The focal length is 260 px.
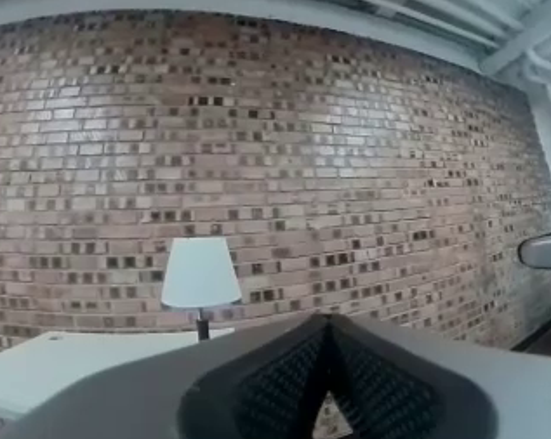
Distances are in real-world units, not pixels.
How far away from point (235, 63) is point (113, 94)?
61.7 cm

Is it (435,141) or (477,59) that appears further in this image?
(477,59)

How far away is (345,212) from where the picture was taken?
4.082 ft

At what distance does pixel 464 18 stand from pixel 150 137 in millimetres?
2200

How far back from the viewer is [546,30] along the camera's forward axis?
1.029 m

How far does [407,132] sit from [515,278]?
138.4 cm

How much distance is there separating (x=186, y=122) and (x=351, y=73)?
3.208 ft

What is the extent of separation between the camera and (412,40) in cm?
151.9

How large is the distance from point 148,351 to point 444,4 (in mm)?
2426

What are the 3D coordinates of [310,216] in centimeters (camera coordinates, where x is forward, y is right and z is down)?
(120.8, 15.9, -1.5)

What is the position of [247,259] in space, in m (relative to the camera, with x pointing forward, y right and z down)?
(1.135, -0.120, 0.171)

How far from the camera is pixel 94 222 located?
1033 mm

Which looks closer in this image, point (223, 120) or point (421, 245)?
point (223, 120)

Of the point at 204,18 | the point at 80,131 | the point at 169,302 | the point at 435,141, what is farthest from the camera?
the point at 435,141

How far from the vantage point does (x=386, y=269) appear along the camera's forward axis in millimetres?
1251

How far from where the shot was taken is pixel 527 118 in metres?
1.758

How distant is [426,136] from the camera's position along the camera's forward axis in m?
1.412

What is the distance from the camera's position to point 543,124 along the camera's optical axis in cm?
174.4

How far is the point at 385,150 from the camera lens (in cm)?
133.3

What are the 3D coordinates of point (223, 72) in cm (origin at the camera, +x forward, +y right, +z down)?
(120.8, -28.5, -73.5)

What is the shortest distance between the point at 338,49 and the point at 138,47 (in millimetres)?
1135

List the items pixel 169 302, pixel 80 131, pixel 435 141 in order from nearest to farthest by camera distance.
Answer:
1. pixel 169 302
2. pixel 80 131
3. pixel 435 141

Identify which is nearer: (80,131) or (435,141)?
(80,131)
